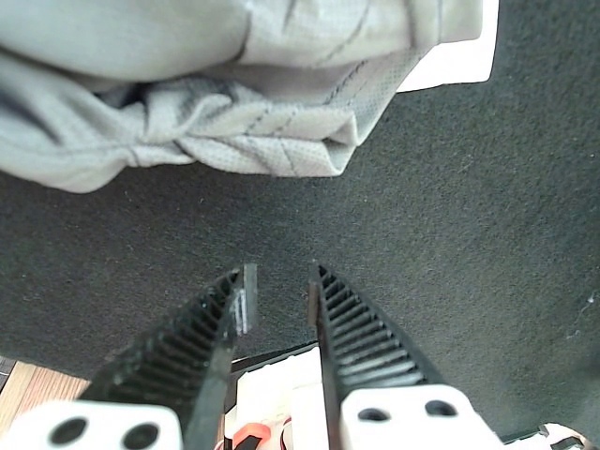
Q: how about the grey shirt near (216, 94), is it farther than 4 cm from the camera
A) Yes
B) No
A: A
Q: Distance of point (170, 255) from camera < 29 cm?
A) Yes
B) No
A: A
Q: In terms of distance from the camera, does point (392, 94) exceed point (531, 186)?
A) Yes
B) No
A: B
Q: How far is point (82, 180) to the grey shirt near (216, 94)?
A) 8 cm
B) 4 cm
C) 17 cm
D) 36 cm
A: B
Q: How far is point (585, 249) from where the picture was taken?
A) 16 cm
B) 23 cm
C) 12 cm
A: B
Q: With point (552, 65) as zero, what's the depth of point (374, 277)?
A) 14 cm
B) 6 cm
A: B
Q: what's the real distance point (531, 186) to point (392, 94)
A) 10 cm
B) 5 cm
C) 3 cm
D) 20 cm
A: A
